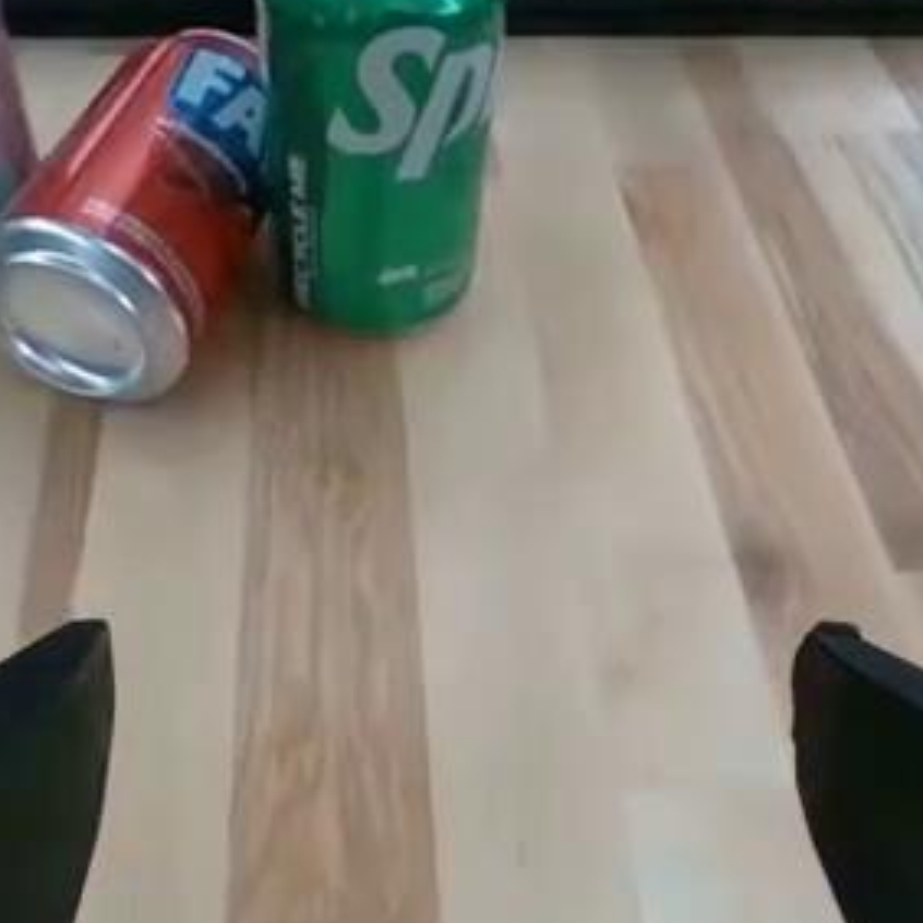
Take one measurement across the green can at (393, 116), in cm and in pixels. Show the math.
Real span ≈ 5.8 cm
Endpoints: (273, 116), (489, 116)
Apparent span = 489 - 273 = 216 px
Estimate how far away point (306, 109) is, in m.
0.279
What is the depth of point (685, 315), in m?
0.352
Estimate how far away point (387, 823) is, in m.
0.240
